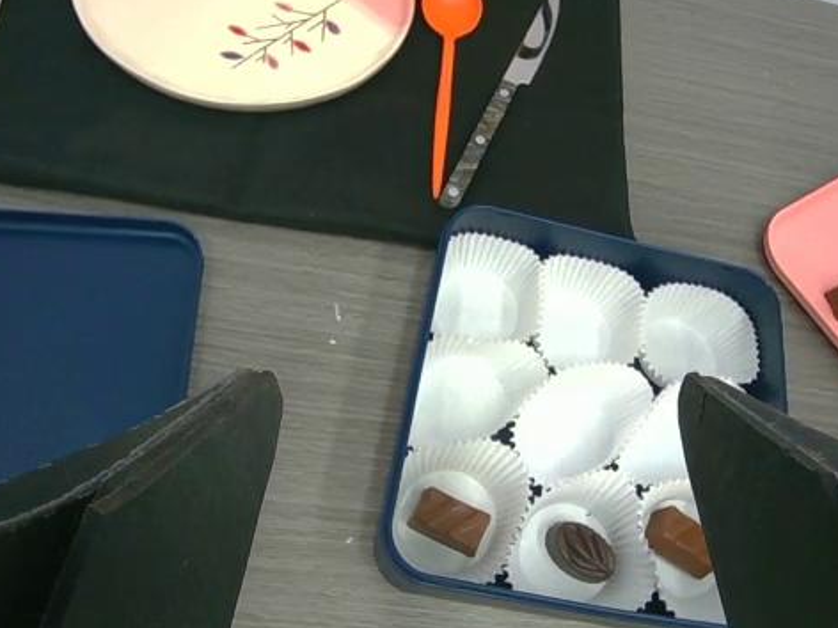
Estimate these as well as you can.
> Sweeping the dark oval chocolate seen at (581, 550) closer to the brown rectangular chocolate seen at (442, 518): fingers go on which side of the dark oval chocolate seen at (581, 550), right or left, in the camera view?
right
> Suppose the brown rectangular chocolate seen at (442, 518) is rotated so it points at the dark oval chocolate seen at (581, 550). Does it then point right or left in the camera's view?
right
